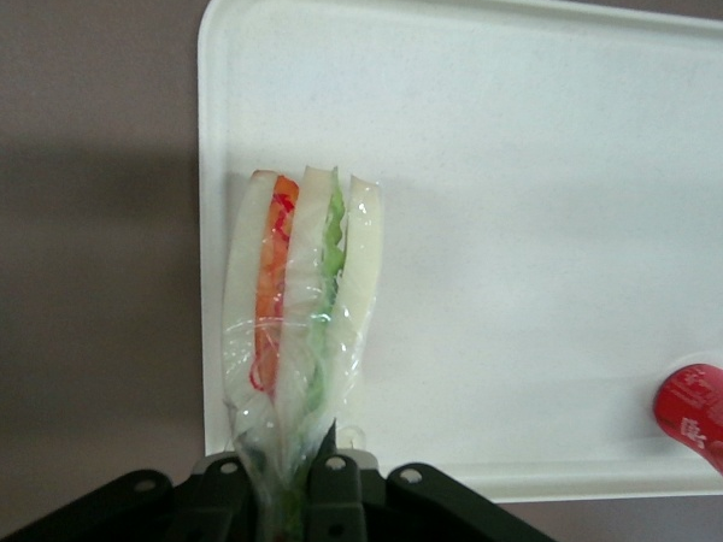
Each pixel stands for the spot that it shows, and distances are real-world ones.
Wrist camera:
**I'm wondering how far the point at x=386, y=146 is from the point at x=137, y=234. Tell me briefly.**
approx 125 mm

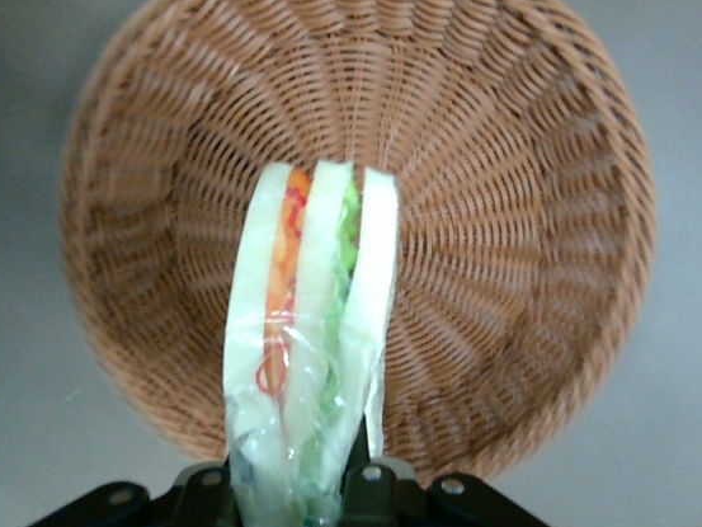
**I'm wondering how far the point at x=132, y=191 is from the point at x=543, y=453. Tell me briefly.**
approx 307 mm

